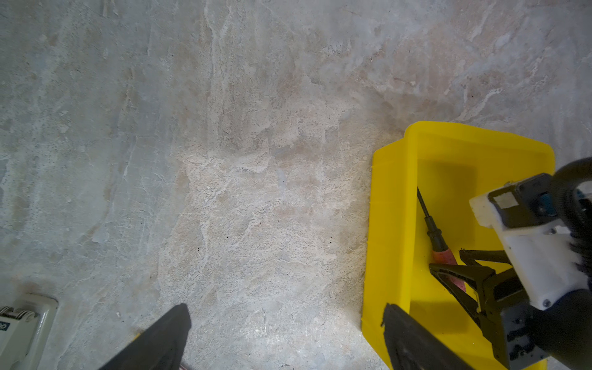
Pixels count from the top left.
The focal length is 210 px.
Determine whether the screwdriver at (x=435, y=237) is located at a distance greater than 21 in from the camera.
no
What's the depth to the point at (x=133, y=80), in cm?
22.5 cm
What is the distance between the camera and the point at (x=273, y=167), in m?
0.249 m
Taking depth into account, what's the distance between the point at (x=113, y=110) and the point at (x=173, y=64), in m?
0.078 m
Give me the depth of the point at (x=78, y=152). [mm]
214 mm
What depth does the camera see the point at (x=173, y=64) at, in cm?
23.2 cm
